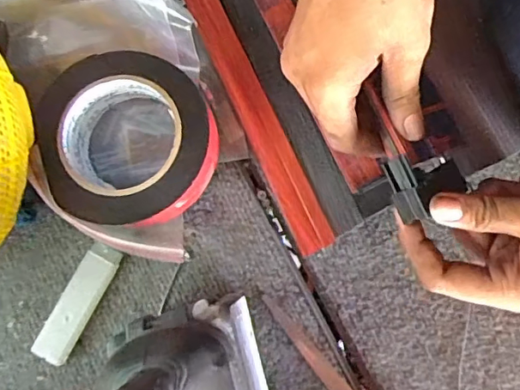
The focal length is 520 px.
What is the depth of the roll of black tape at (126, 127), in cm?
37.7
